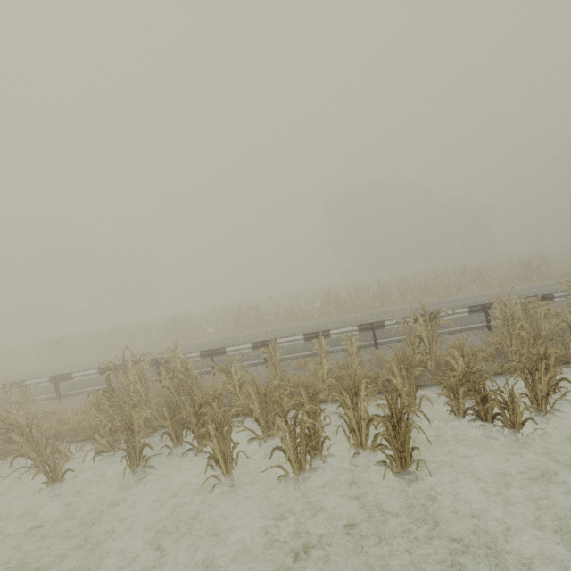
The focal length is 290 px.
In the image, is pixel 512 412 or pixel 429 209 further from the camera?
pixel 429 209

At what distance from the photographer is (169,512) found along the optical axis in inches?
206

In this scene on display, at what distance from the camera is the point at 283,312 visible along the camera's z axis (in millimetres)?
22156

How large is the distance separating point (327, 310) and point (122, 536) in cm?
1747

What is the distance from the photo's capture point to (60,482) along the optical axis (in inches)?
232

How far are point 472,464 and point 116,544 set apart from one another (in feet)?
20.4

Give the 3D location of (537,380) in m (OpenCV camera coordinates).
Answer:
(4.63, 1.75, 5.25)

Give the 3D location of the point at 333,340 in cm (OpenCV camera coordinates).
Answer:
(200, 229, 1194)

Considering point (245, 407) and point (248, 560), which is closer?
point (248, 560)

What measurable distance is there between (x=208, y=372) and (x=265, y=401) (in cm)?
544

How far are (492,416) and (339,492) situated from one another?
10.2 ft

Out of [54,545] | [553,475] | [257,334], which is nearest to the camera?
[553,475]

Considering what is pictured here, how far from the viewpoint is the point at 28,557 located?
478 cm

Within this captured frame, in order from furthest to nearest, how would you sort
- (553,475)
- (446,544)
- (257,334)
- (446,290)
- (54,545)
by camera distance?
(446,290) → (257,334) → (54,545) → (553,475) → (446,544)

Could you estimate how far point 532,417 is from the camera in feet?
17.6

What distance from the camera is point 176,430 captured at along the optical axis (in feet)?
21.4

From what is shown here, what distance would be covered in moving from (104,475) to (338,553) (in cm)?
582

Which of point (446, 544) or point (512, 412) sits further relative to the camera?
point (512, 412)
